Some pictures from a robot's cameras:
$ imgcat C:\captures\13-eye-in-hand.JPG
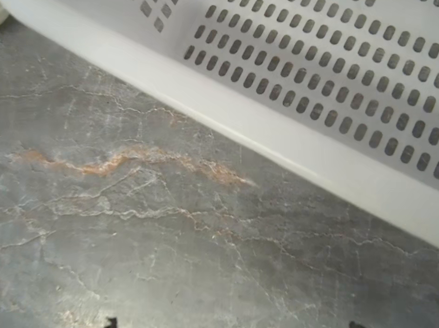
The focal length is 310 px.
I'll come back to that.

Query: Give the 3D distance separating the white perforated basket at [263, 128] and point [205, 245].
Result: 11.8 centimetres
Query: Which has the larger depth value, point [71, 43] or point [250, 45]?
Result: Point [250, 45]
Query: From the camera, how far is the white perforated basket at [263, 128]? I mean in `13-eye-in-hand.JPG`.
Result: 9.7 centimetres
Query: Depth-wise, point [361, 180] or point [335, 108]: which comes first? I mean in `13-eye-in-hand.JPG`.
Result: Point [361, 180]
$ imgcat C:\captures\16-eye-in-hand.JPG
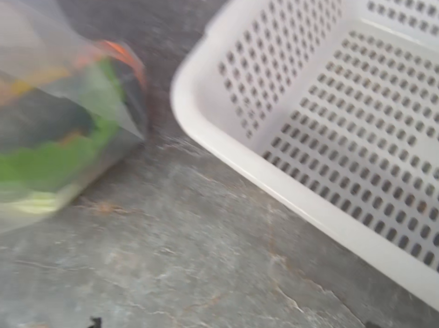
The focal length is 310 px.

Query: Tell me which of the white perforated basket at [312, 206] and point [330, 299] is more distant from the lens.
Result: Point [330, 299]
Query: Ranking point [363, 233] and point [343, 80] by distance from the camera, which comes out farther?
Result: Point [343, 80]
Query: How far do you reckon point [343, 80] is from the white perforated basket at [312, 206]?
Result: 18.4 centimetres
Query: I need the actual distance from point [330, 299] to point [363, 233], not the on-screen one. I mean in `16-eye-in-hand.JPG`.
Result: 10.6 centimetres
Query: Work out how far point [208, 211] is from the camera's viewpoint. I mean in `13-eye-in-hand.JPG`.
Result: 20.1 centimetres
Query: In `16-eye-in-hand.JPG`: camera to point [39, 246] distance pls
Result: 28.2 centimetres
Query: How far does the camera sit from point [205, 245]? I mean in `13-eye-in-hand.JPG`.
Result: 19.7 centimetres
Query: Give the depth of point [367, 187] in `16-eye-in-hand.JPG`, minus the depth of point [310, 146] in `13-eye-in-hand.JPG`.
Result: 15.6 centimetres
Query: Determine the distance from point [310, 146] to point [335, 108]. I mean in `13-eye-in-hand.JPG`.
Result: 11.6 centimetres
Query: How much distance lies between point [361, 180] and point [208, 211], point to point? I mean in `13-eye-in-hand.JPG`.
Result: 12.3 centimetres
